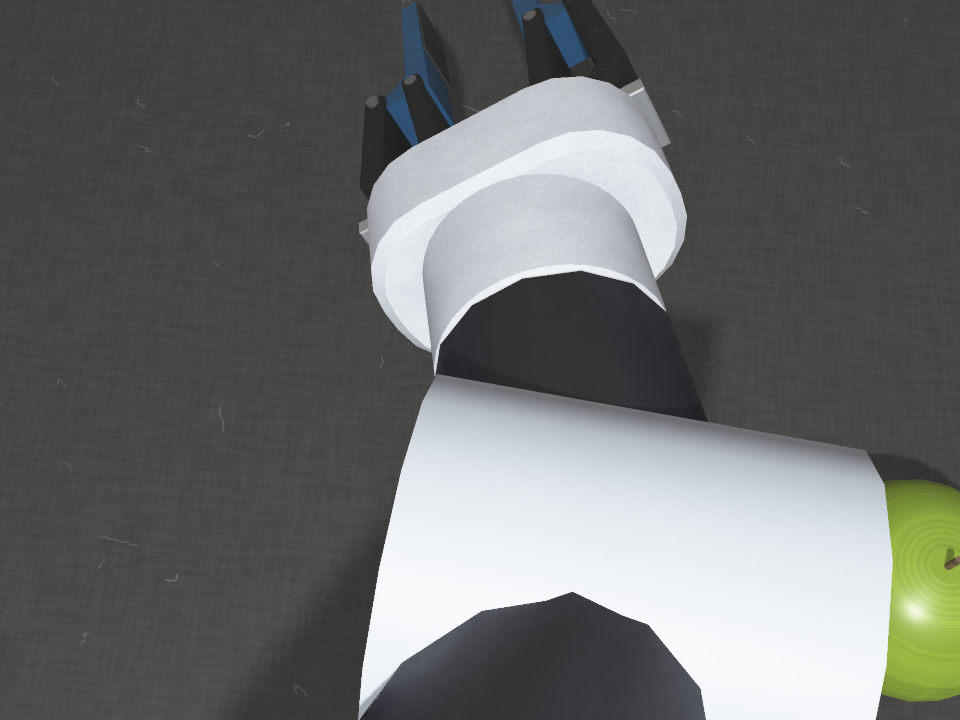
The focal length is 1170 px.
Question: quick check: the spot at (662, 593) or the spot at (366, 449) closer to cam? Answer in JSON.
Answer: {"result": "spot at (662, 593)"}

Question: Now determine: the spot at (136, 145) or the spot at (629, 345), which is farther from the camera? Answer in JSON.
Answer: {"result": "spot at (136, 145)"}

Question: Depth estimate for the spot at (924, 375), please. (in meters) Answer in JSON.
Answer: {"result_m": 0.498}

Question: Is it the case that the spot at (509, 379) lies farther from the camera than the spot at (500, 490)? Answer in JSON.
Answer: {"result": true}

